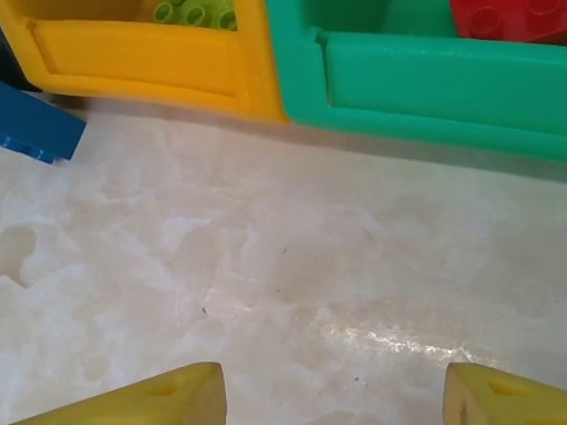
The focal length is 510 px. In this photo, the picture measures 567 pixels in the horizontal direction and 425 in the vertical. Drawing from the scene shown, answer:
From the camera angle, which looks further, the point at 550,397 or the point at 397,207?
the point at 397,207

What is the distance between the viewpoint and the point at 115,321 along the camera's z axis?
0.21 metres

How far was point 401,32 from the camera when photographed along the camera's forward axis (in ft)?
0.57

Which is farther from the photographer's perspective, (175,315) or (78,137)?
(78,137)

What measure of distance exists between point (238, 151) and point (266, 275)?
51 millimetres

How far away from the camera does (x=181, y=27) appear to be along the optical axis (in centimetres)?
16.3

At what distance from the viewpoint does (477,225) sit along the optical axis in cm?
15.1

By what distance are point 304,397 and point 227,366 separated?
0.100 ft

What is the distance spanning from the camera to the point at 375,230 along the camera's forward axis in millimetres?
166

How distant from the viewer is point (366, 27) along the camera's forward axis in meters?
0.16

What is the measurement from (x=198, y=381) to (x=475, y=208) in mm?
105

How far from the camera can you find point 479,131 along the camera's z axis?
12.4cm

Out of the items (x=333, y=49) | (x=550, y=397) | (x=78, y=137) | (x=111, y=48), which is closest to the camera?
(x=550, y=397)

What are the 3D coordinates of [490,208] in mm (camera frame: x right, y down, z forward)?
(63, -1, 151)

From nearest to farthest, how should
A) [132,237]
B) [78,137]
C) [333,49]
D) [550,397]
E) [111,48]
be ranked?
[550,397], [333,49], [111,48], [132,237], [78,137]

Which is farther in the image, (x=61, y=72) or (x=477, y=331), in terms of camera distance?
(x=61, y=72)

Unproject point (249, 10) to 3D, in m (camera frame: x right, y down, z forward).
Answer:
(-0.009, -0.055, 0.137)

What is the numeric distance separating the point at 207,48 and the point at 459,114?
0.262 ft

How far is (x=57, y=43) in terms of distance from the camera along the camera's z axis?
0.632 feet

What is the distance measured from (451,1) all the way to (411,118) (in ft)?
0.15

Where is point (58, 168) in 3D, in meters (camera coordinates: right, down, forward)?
(-0.102, -0.020, 0.242)

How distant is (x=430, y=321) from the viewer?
15.1 centimetres
